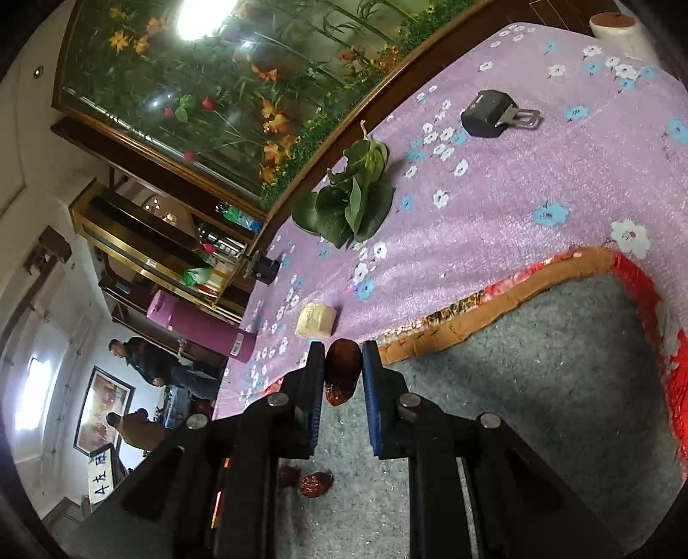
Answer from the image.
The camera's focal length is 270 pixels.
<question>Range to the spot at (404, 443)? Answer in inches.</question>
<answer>The depth is 2.5 in.</answer>
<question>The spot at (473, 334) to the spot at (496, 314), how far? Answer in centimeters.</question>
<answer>They're about 1.8 cm apart.</answer>
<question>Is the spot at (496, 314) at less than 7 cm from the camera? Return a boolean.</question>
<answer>false</answer>
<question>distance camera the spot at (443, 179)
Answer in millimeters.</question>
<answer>I'd estimate 222 mm.</answer>
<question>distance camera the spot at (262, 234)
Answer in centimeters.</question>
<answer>Approximately 154.6 cm.</answer>
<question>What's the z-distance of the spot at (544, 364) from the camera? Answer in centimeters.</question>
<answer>Around 8.6 cm.</answer>
